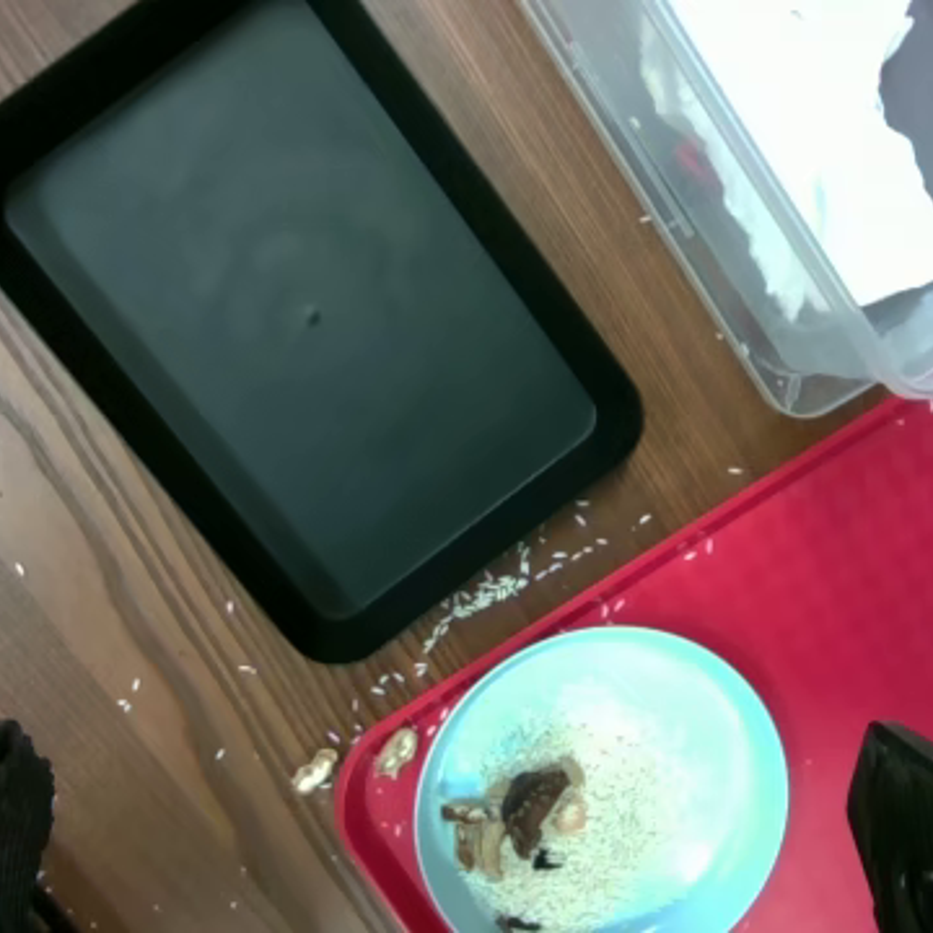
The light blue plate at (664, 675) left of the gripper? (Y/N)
N
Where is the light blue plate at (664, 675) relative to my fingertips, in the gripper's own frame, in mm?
right by 107, then down by 206, then forward by 261
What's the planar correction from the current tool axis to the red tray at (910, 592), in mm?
right by 239, then down by 176
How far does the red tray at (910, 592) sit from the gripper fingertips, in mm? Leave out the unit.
416
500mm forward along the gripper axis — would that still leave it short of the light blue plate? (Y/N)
N
